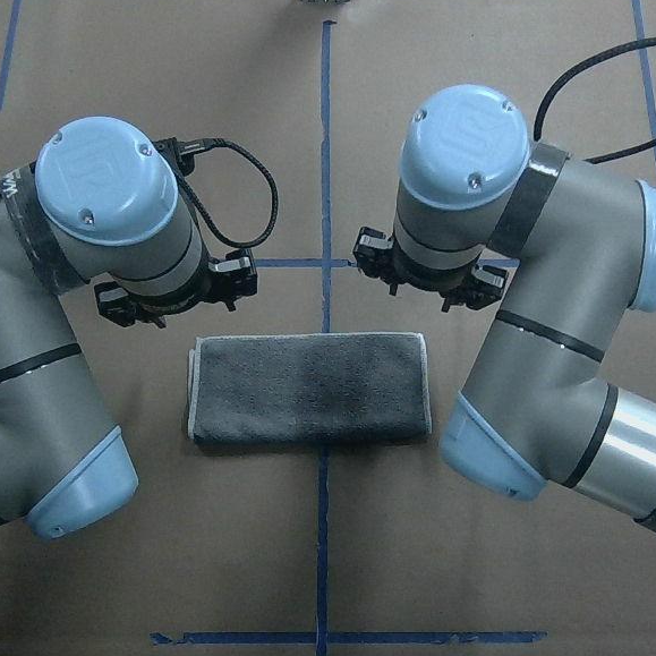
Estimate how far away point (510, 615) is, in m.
0.764
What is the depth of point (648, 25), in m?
1.025
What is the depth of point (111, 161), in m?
0.468
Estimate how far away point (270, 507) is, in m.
0.799
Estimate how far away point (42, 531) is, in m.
0.500
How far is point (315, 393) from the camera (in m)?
0.832
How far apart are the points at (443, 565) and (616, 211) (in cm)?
42.5
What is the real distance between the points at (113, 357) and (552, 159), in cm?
53.7
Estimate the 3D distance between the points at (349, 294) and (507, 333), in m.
0.391
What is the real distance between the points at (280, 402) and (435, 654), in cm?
29.1
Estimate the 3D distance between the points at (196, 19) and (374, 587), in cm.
74.0
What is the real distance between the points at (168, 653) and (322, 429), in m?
0.260
